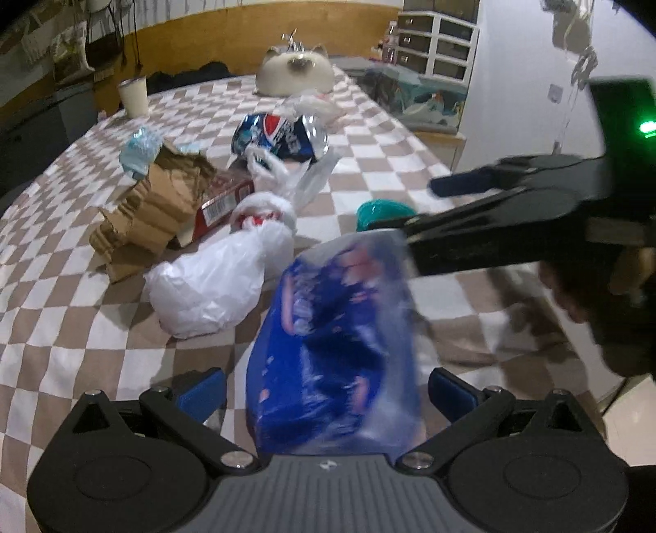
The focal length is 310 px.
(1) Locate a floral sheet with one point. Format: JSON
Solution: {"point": null}
